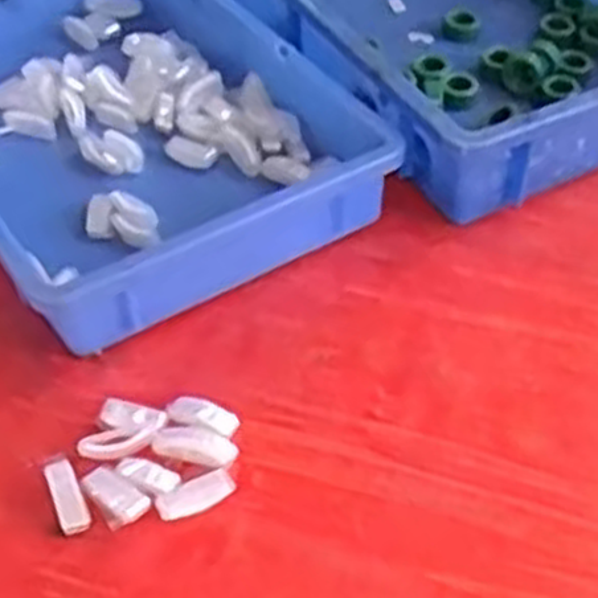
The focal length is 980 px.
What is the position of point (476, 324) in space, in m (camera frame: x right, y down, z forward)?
(0.109, 0.016, 0.597)

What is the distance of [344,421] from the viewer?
54.4 cm

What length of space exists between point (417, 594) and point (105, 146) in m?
0.39

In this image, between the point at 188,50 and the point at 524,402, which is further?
the point at 188,50

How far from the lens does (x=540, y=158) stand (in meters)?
0.65

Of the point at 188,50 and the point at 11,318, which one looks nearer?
the point at 11,318

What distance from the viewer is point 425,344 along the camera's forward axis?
58.4 centimetres

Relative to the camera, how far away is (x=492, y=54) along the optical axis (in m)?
0.77

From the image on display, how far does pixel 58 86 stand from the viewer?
29.22 inches

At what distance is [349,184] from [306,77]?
13.3 centimetres

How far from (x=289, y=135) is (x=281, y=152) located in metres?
0.01

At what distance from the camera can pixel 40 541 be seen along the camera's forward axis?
49.3 centimetres

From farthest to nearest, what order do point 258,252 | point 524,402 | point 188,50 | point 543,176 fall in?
point 188,50, point 543,176, point 258,252, point 524,402

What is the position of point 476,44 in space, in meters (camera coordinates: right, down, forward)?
(0.145, -0.204, 0.809)

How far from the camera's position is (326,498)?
0.51 metres

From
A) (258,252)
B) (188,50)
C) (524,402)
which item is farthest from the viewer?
(188,50)

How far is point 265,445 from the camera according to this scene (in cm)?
53.7

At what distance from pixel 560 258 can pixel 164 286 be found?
25.6cm

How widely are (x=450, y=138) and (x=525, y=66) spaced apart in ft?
0.63

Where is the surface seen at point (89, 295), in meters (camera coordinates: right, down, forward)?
(-0.110, 0.000, 0.540)

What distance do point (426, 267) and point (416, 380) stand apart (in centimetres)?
9.8

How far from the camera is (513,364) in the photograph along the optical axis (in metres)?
0.57

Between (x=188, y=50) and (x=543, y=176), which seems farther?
(x=188, y=50)
